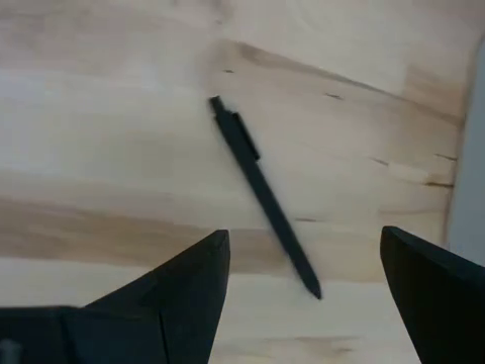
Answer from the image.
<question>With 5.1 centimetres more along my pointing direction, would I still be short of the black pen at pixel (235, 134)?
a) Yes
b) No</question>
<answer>a)</answer>
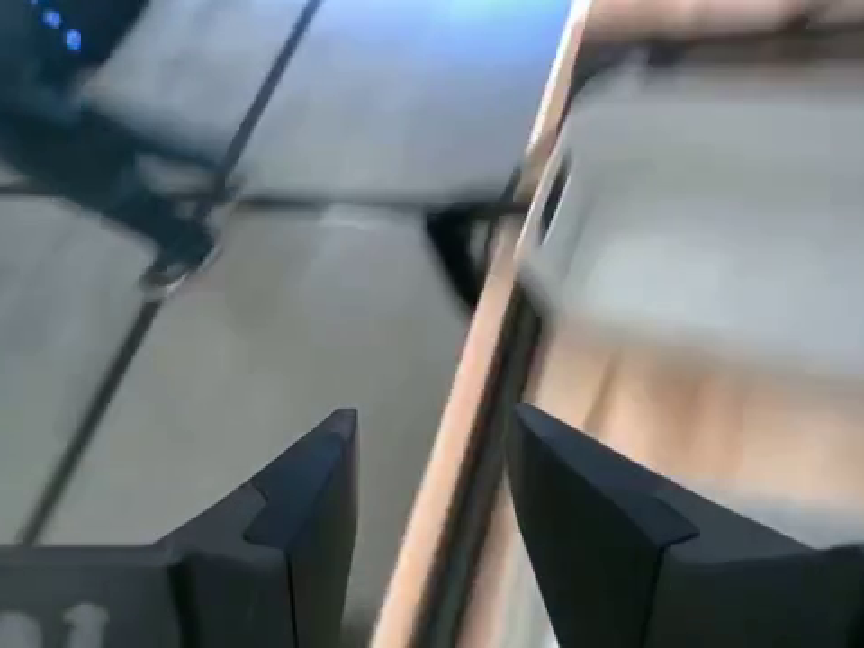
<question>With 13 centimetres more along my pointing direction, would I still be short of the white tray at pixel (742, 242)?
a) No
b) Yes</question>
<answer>b)</answer>
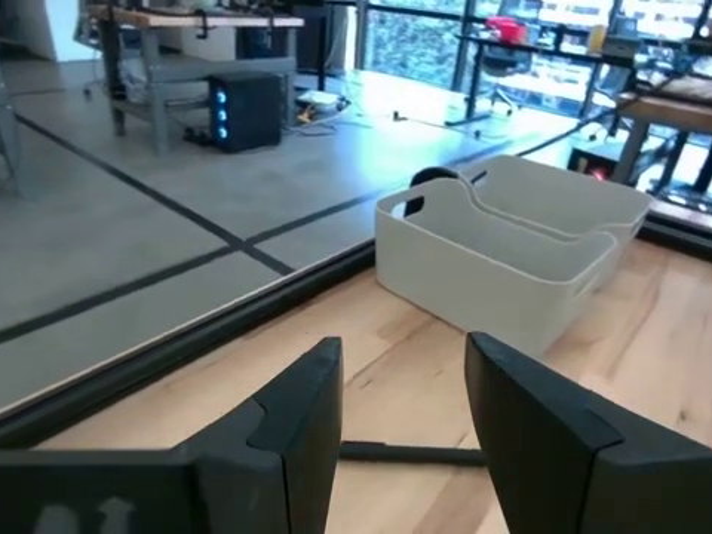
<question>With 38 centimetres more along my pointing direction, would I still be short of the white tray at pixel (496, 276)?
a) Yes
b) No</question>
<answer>b)</answer>
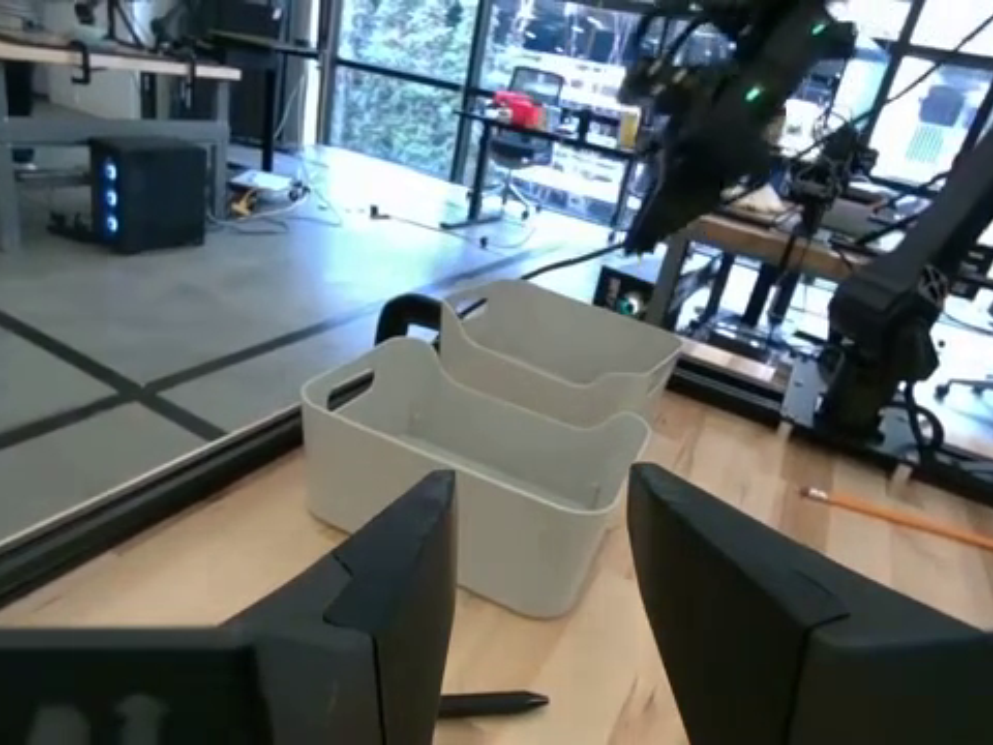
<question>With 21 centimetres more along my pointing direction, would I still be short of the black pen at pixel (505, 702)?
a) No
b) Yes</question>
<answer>a)</answer>
